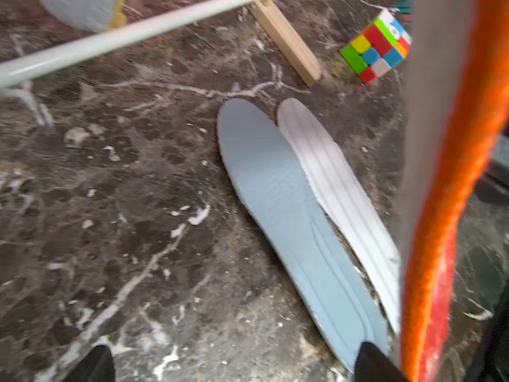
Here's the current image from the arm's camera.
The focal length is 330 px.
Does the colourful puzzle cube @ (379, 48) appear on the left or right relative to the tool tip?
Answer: right
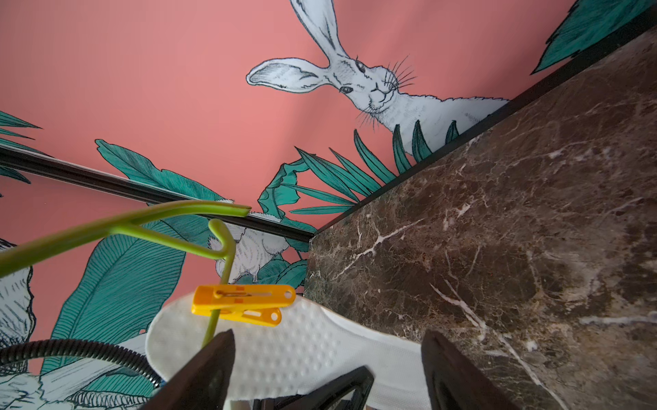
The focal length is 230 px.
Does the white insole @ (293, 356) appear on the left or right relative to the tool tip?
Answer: left
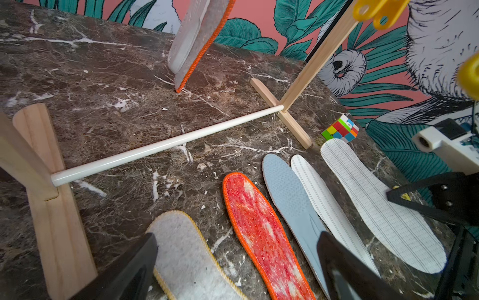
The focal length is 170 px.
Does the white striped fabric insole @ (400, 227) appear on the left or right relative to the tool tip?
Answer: right
